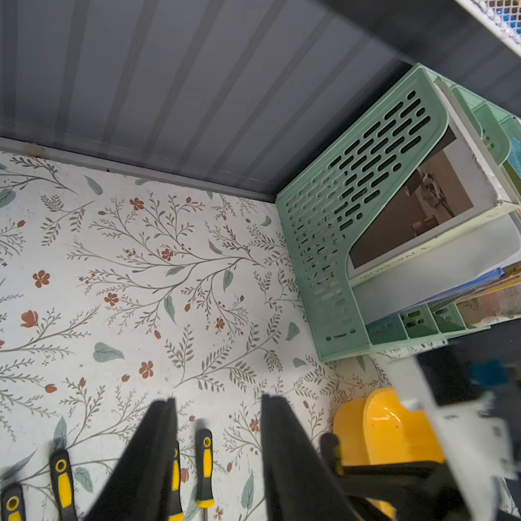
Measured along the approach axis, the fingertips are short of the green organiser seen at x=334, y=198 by 365 mm.
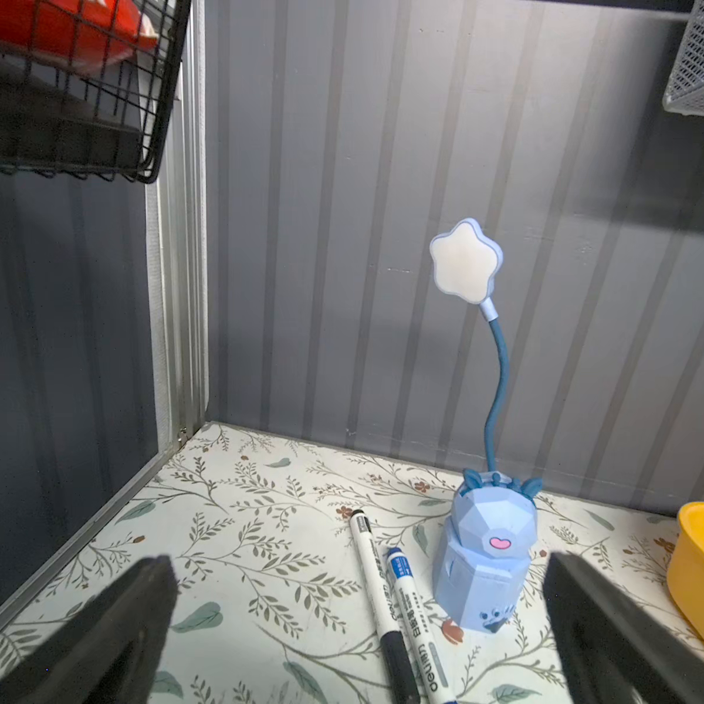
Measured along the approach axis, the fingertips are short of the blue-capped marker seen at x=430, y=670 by 67 mm.
